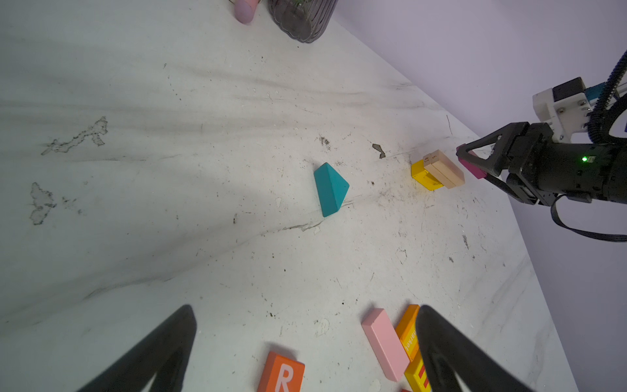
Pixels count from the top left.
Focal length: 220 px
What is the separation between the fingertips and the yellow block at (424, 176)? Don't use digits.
three hundred eighty-nine millimetres
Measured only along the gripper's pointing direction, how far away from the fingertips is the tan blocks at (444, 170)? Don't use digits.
two hundred ninety-three millimetres
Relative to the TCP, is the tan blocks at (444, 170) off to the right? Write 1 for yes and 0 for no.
1
